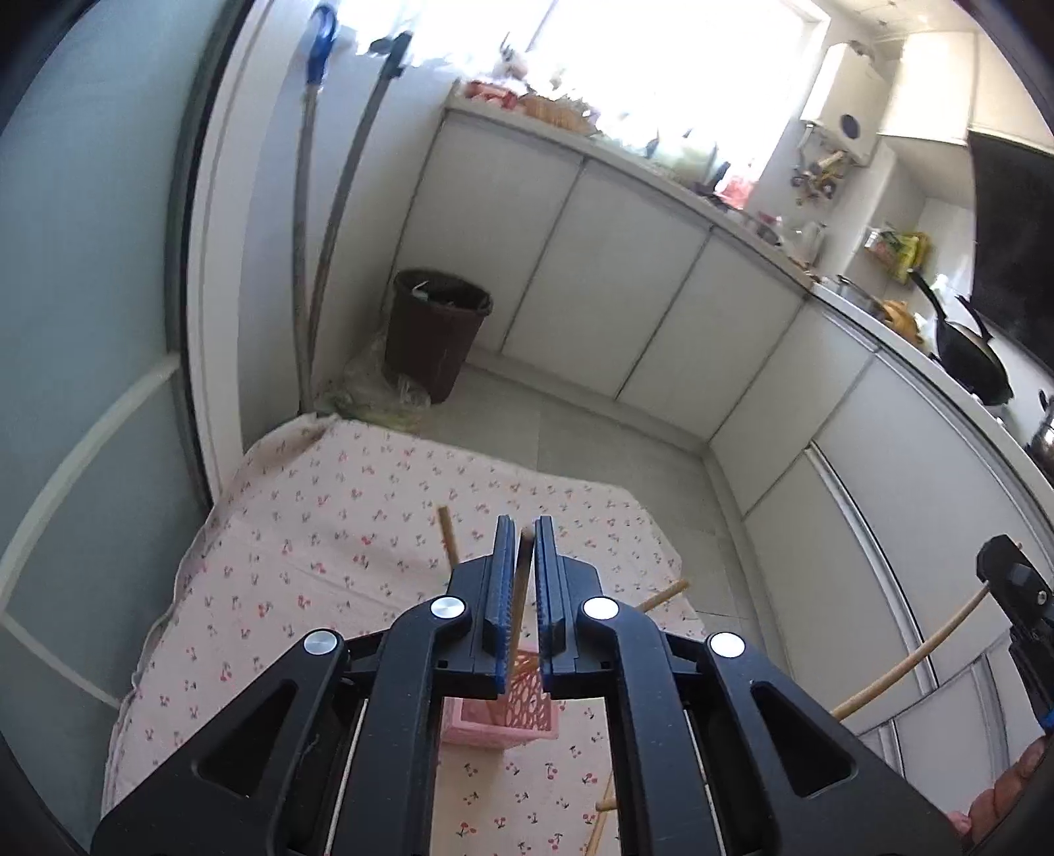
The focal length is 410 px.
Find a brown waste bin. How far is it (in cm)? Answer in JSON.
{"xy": [437, 310], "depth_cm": 87.2}
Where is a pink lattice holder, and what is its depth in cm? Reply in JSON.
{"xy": [521, 718], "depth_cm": 26.6}
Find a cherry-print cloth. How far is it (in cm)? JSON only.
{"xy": [323, 533], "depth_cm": 39.0}
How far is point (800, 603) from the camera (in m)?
0.739
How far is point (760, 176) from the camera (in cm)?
125.0
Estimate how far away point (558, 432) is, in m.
1.216
